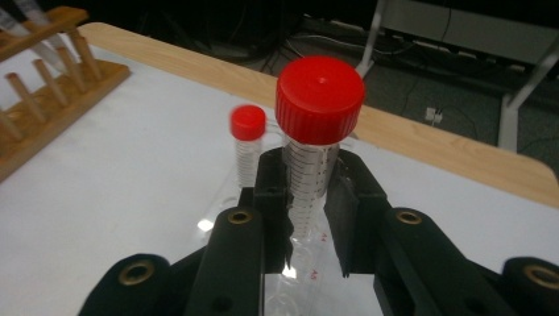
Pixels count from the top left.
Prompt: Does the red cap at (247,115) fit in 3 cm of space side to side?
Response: Yes

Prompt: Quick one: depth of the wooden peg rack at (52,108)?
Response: Around 329 mm.

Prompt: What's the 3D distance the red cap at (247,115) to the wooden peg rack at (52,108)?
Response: roughly 299 mm

